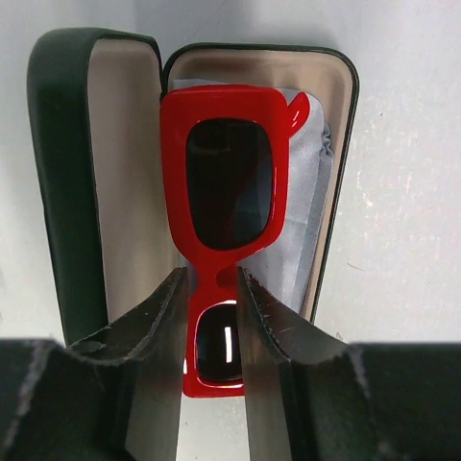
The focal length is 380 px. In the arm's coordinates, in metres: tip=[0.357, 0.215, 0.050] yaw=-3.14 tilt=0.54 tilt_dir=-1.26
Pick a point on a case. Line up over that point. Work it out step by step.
Case: pixel (98, 82)
Where the gripper would land: (213, 271)
Error right in the image ≈ -0.016 m
Error up in the image ≈ 0.072 m
Image right, in the arm's axes = (cos(yaw), sin(yaw)) = (cos(-3.14), sin(-3.14)) = (-1.000, -0.002)
Image up, in the arm's axes = (-sin(yaw), cos(yaw)) = (0.002, -1.000)
Move = error right × image right + error up × image up = -0.016 × (-1.000, -0.002) + 0.072 × (0.002, -1.000) = (0.016, -0.072) m
Goal = tip + move = (0.357, 0.215) + (0.016, -0.072) = (0.373, 0.143) m
Length of the move = √(0.016² + (-0.072)²) = 0.074 m
Lined up to begin with (within 0.02 m)? 0.074 ≥ 0.02, so no
